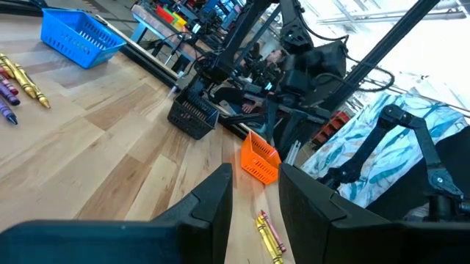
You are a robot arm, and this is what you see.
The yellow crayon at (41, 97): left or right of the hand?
I'd say left.
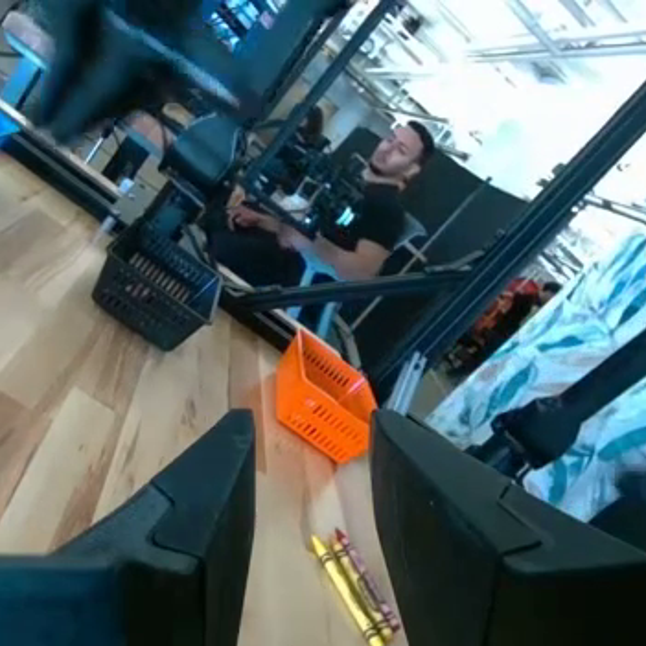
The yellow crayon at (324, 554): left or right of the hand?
I'd say right.
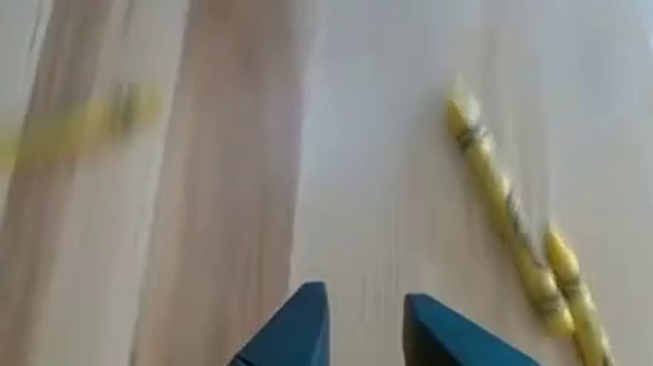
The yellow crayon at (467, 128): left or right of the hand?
I'd say right.
